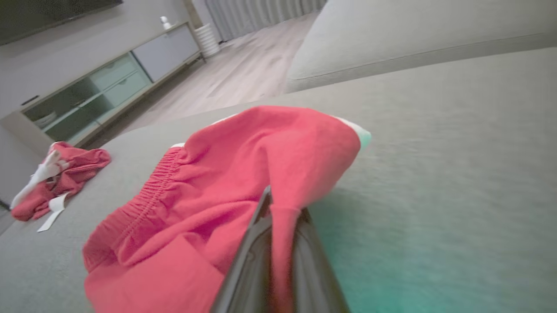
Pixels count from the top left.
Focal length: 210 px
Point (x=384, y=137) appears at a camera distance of 17.1 centimetres.
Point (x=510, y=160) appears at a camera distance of 12.3 centimetres.
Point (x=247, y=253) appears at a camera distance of 6.7 centimetres.
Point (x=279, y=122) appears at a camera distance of 11.8 centimetres.
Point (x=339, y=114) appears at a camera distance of 21.9 centimetres.
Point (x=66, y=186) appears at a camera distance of 31.0 centimetres.
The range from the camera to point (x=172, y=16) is 260.2 centimetres.
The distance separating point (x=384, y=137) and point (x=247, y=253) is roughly 15.0 centimetres.
